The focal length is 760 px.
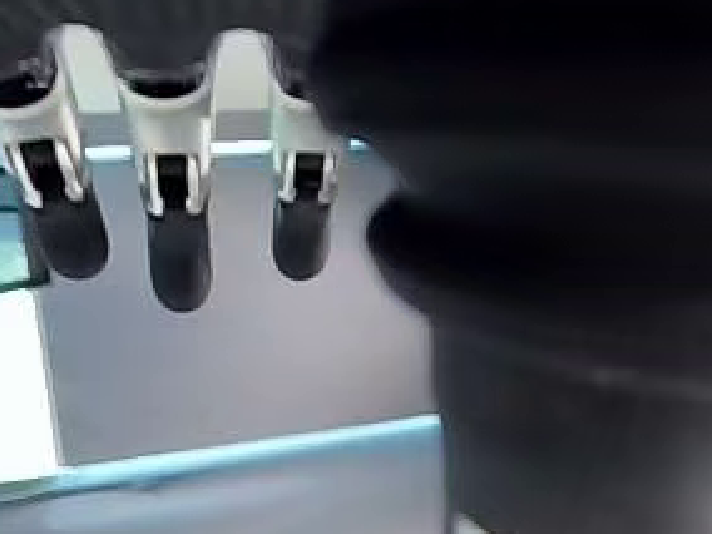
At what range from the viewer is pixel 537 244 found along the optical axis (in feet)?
0.21

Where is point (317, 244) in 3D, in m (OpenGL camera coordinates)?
(-0.010, 0.005, -0.190)

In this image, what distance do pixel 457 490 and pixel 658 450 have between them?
1.7cm

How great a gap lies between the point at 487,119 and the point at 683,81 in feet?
0.04

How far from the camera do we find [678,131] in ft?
0.19

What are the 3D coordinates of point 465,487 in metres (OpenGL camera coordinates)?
(0.010, -0.019, -0.066)

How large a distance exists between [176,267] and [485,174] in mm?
143

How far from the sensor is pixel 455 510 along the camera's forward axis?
6.7 cm

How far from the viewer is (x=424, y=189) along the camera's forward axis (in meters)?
0.07

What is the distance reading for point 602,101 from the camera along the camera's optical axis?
0.06 metres

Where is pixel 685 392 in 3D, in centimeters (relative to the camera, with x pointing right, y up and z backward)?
(2.6, -1.0, -6.3)

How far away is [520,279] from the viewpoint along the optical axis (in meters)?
0.06

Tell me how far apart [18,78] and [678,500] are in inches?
4.03

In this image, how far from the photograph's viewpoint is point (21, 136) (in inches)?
5.28

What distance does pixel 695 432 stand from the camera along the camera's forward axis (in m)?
0.06

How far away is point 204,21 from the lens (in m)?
0.07
